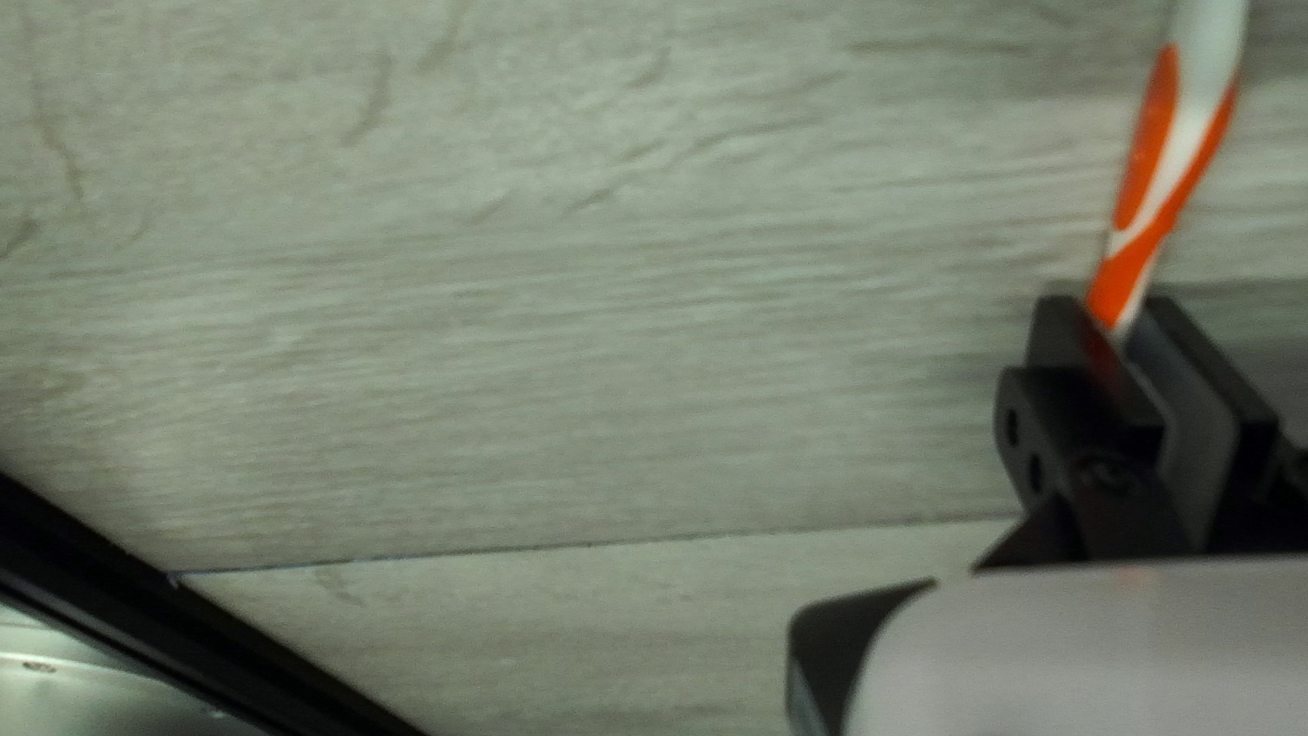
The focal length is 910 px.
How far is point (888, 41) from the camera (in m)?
0.122
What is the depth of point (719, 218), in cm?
14.8
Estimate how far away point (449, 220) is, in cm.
15.0
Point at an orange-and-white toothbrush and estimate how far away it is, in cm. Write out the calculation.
Pixel: (1188, 104)
Opposite edges: (1141, 109), (1223, 132)
Size in the image = sqrt((1223 - 1141)**2 + (132 - 109)**2) = 85 px
Actual size ~ 1.1 cm
Distance = focal length * actual size / size in the image = 910 * 1.1 / 85 = 11.8 cm
